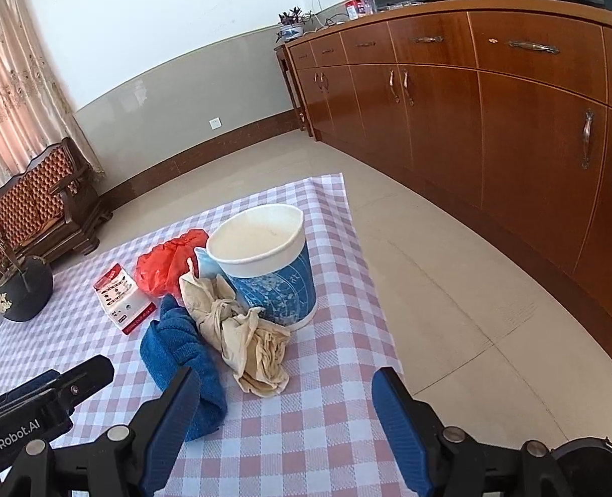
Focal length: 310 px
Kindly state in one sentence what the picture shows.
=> The picture shows a robotic gripper positioned over a cloth-covered table bearing assorted household items in a room with wooden furniture.
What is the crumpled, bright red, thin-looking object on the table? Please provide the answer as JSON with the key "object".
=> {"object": "plastic bag"}
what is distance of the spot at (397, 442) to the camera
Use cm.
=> Roughly 7.8 cm.
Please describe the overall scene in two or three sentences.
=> A table covered with a checked cloth holds several items, including a large paper tub, crumpled cloths, a small carton and a red plastic bag. The dark jaws of a gripper extend into the view from the bottom edge. Behind the table are a tiled floor, a long row of wooden cabinets and an upholstered wooden seat beside a curtain.
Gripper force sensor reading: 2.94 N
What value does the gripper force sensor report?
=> The gripper force sensor reports 2.94 N.
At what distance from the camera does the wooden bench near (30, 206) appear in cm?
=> Roughly 184.9 cm.
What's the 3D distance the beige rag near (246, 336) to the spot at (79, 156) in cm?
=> Roughly 269.8 cm.
